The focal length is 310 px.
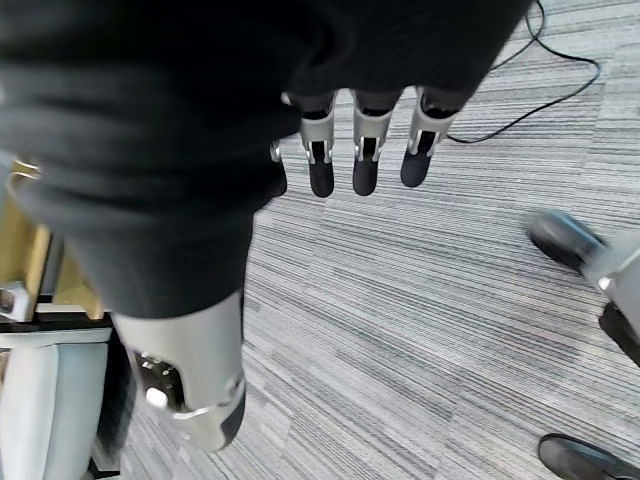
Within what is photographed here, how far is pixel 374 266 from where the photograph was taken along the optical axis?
725 millimetres

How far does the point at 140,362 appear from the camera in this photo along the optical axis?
2.58 inches

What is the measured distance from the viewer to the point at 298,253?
34.48 inches

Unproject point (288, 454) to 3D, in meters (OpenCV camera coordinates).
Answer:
(-0.045, 0.514, 0.812)

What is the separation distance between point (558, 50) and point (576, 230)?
324 millimetres

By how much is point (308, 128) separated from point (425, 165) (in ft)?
0.250

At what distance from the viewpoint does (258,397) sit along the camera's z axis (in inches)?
35.57

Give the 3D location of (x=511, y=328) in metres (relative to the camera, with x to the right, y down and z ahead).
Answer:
(0.357, 0.128, 0.549)

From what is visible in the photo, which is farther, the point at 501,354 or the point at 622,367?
the point at 501,354

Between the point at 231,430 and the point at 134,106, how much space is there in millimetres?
98

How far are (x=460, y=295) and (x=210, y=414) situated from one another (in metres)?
0.616

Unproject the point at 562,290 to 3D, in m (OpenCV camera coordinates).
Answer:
(0.418, 0.058, 0.513)

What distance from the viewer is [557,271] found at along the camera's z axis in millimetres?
520

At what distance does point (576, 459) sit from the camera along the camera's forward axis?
453mm

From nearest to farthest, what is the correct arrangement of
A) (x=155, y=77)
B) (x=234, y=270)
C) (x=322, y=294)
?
(x=155, y=77), (x=234, y=270), (x=322, y=294)

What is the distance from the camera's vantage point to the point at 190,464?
105.2 cm

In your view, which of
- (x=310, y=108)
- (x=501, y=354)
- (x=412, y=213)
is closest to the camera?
(x=310, y=108)

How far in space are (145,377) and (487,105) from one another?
73.9 centimetres

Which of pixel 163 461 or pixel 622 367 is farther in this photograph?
pixel 163 461

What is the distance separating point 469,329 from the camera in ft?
1.932

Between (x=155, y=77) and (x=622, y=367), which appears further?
(x=622, y=367)

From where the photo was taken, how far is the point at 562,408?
0.492 metres

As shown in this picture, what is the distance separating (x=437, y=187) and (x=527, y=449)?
489 millimetres
